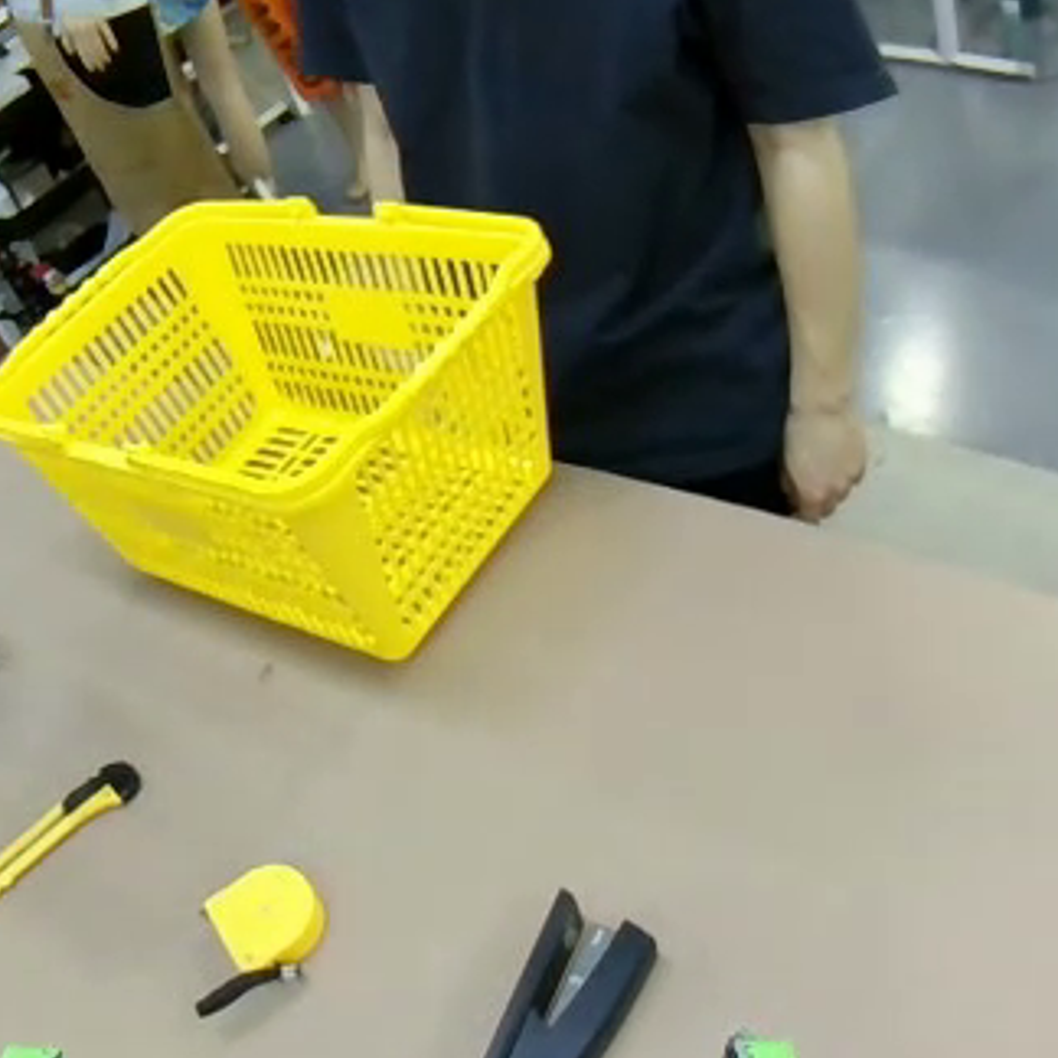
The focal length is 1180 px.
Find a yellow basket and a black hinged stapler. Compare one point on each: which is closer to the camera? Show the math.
Yellow basket: at (292, 406), depth ≈ 94.2 cm
Black hinged stapler: at (582, 984), depth ≈ 54.3 cm
Comparison: 54.3 < 94.2
Closer to the camera: black hinged stapler
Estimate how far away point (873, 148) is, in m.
2.604
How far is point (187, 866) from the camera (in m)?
0.708
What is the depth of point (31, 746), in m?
0.824
